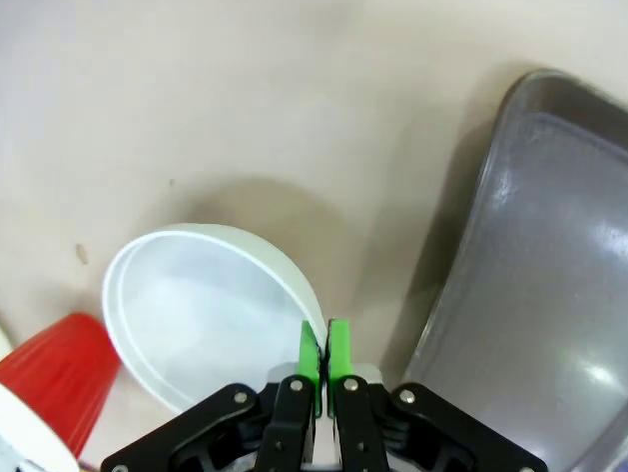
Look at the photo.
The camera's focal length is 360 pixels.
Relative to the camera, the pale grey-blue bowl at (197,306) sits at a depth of 174 millimetres.
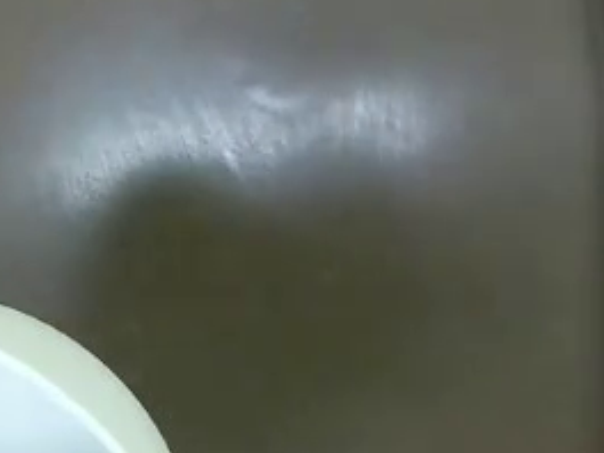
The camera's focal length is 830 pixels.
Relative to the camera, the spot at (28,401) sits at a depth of 150 millimetres.
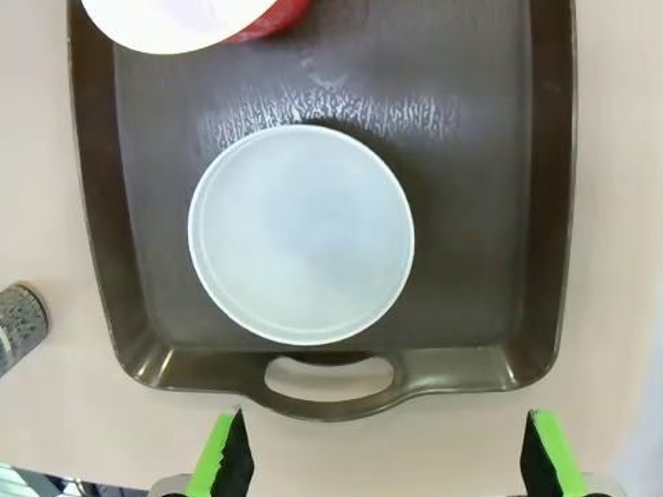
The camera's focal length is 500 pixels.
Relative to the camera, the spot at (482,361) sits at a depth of 304 millimetres.
